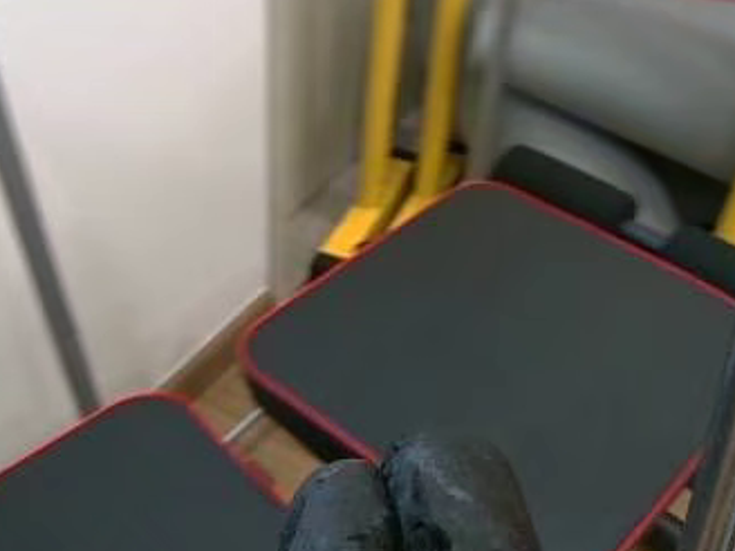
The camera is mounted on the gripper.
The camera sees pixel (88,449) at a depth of 0.518 m.
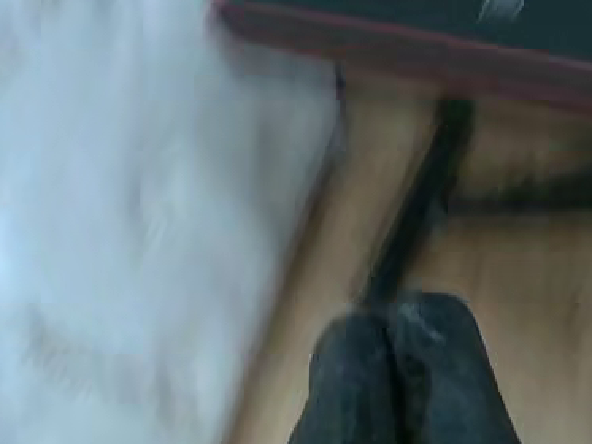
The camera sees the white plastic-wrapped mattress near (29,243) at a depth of 0.477 m.
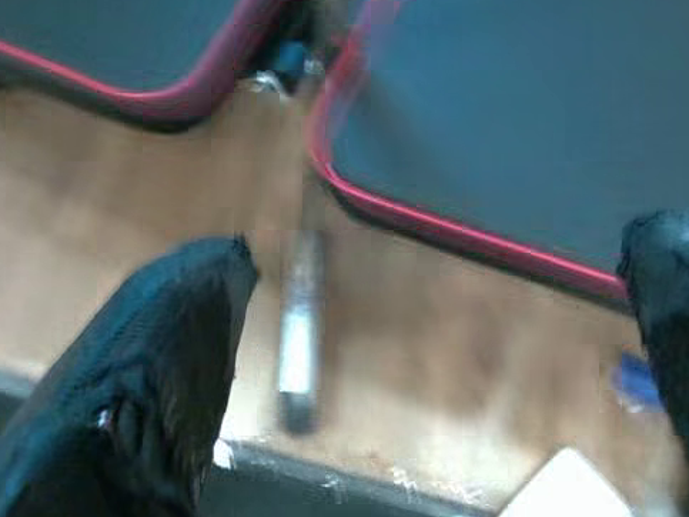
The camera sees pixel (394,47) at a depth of 0.309 m.
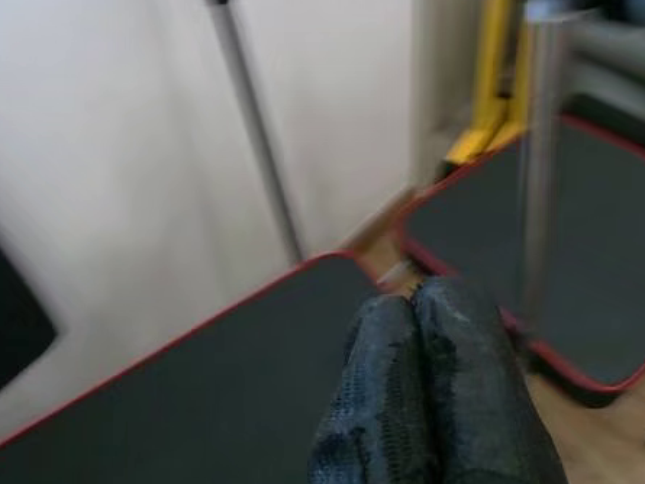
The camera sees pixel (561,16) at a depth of 0.314 m.
